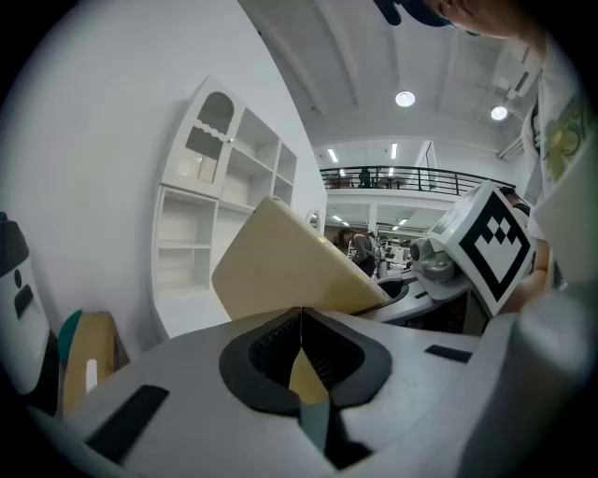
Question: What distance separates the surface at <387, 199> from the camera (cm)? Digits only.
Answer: 387.6

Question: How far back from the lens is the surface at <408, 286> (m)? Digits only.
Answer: 0.106

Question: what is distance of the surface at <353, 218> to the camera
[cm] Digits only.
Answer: 516.6

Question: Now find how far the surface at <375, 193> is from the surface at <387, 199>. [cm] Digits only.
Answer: 41.5

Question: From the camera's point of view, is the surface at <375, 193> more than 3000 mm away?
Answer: Yes

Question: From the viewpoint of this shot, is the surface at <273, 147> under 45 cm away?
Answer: No

